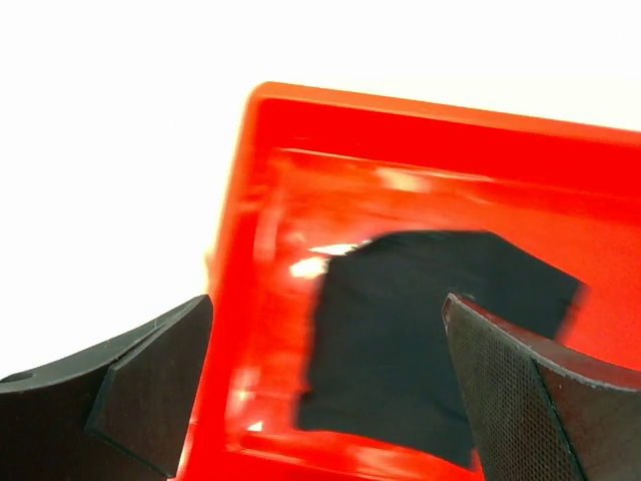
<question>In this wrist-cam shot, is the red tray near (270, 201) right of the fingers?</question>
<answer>no</answer>
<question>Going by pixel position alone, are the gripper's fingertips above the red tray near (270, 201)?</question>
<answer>no</answer>
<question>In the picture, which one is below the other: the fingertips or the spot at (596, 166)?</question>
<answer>the fingertips</answer>
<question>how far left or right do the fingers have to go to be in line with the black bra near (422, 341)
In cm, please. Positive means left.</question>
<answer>-7.5</answer>
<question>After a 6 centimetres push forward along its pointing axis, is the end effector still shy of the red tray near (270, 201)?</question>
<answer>yes</answer>
